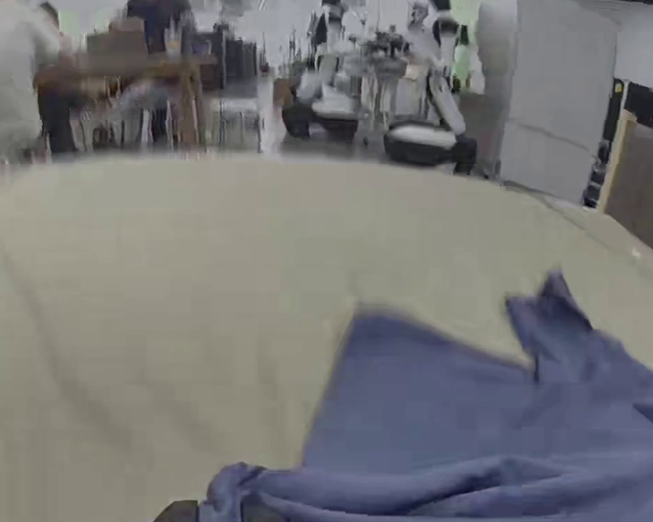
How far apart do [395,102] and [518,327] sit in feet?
11.80

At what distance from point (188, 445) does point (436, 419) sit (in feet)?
0.62

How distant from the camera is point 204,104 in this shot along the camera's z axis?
2.27 metres

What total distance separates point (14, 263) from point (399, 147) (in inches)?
114.00

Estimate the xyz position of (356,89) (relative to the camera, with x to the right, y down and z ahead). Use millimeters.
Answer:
(359, -1662, 3684)

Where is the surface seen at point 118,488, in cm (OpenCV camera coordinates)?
(-12.4, 14.0, 18.9)

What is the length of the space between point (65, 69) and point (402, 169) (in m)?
1.43

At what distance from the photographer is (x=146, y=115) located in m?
2.68

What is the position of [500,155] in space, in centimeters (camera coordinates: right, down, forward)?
(145.6, -89.7, 308.4)

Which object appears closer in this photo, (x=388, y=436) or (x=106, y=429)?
(x=106, y=429)

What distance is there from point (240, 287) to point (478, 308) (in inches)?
11.31

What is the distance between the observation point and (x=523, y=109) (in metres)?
2.90

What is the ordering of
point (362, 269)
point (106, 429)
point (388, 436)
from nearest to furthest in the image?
point (106, 429), point (388, 436), point (362, 269)

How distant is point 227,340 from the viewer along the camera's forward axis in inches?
13.38

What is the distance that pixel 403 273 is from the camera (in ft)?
1.67

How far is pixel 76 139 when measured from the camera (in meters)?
2.13

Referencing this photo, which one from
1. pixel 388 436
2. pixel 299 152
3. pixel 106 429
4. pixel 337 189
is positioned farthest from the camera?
pixel 299 152

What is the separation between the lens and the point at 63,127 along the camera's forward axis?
2.01m

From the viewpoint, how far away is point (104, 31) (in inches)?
63.65

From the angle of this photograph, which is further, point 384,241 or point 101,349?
point 384,241

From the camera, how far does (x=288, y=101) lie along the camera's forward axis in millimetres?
3649

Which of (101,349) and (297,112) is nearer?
(101,349)

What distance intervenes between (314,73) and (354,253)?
3467mm
